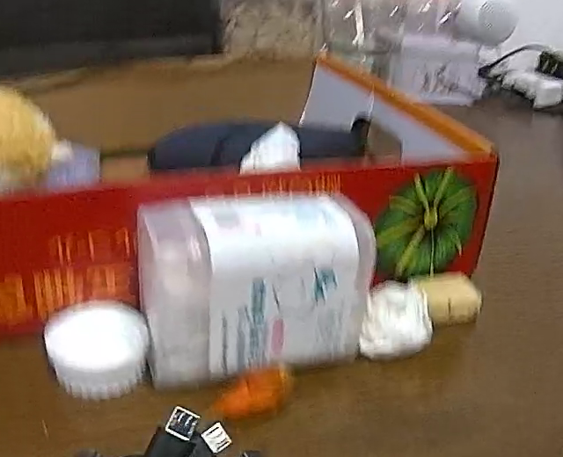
- Depth of the point at <415, 49> from the viewer?
[A] 5.7 inches
[B] 15.9 inches
[C] 26.4 inches
[D] 9.6 inches
- C
- Compute the depth of the point at <292, 373> in camera coordinates.
[A] 10.4 inches
[B] 5.2 inches
[C] 1.3 inches
[D] 2.6 inches
- A
- Distance of the point at <325, 141> from the lens?
[A] 96.1 inches
[B] 15.2 inches
[C] 28.2 inches
[D] 52.0 inches
- B
- What distance separates the point at <251, 443> from the camera?
[A] 2.2 inches
[B] 17.7 inches
[C] 8.9 inches
[D] 4.4 inches
- C
- Tell me the distance from the camera to the point at <8, 347>.
[A] 10.3 inches
[B] 20.2 inches
[C] 5.3 inches
- A
- Say how far the point at <251, 443> is from the point at <478, 351>.
[A] 21.5 inches
[B] 4.7 inches
[C] 10.1 inches
[D] 45.9 inches
- B
- the depth at the point at <478, 351>?
[A] 11.3 inches
[B] 7.8 inches
- A
